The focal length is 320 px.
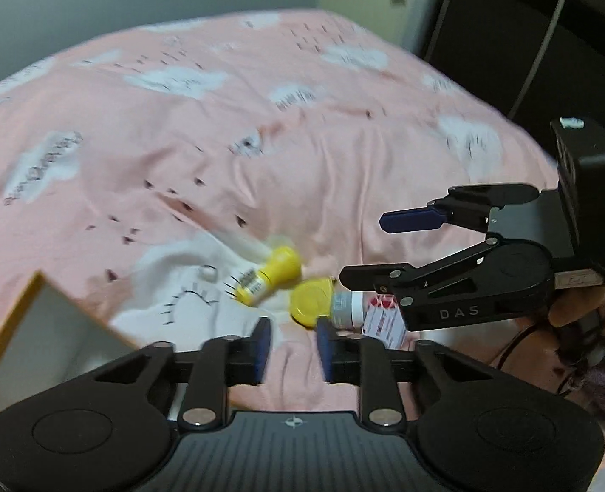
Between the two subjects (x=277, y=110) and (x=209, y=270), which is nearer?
(x=209, y=270)

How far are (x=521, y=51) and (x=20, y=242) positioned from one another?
208.4cm

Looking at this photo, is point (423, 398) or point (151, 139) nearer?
point (423, 398)

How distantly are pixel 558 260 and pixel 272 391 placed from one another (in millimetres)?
227

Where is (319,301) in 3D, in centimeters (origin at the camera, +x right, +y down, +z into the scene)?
(1.9, 5.9, 33.6)

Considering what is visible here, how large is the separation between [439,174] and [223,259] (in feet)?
0.935

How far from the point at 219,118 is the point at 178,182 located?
194mm

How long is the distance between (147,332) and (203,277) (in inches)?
3.20

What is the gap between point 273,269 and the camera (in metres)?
0.342

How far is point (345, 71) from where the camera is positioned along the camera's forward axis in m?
0.737

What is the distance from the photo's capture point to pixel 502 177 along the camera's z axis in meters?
0.483

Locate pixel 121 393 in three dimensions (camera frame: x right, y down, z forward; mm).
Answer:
(-43, 35, 60)

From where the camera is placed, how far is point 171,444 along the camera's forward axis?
4.9 centimetres

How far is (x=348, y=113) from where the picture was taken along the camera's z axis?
1.875 feet

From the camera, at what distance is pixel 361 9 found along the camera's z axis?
1.747 meters

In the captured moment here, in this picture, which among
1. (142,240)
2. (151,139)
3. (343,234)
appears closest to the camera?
(142,240)

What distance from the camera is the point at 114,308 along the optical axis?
0.263 metres

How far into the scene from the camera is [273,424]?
0.189ft

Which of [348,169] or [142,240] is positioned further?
[348,169]

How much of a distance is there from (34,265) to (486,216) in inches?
17.14

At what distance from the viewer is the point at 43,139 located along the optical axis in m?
0.359

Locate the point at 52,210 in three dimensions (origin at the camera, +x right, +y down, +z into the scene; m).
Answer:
(-0.345, -0.050, 0.335)

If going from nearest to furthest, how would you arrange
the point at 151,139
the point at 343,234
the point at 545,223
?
the point at 545,223
the point at 343,234
the point at 151,139
